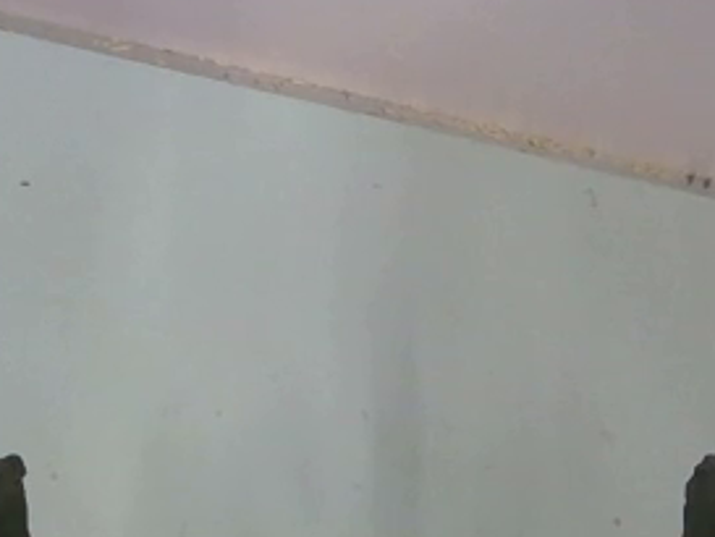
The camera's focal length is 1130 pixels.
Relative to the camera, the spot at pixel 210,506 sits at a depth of 52.4 centimeters.
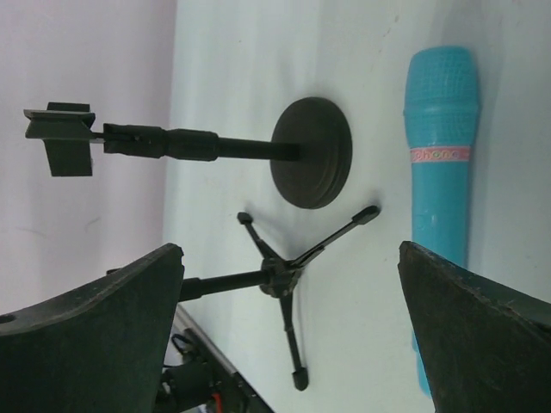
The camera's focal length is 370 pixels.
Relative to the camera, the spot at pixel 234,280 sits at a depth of 32.1 centimeters.
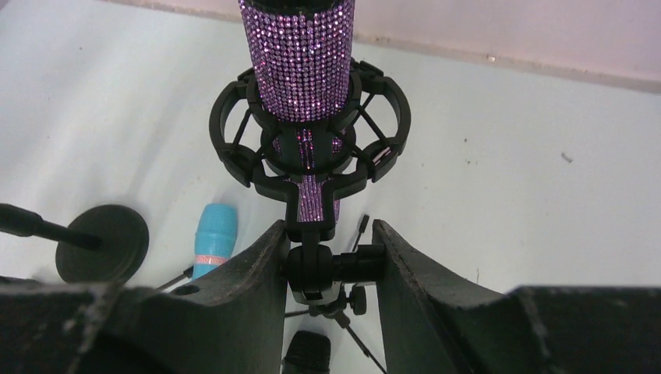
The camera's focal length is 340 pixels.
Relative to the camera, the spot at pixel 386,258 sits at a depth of 10.7 centimeters.
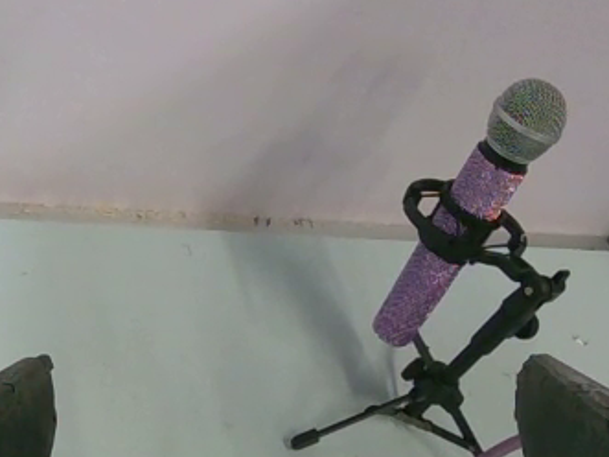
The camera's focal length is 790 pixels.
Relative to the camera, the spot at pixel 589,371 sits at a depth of 82.0 centimeters.
